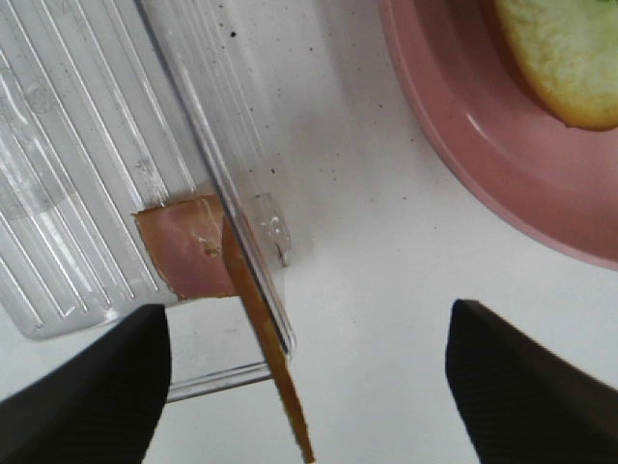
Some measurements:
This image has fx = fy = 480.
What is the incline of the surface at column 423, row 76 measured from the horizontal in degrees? 63 deg.
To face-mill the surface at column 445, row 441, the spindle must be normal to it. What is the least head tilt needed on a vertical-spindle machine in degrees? 0 deg.
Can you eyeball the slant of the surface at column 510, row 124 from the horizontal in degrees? 3 deg.
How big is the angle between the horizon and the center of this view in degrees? 65 deg.
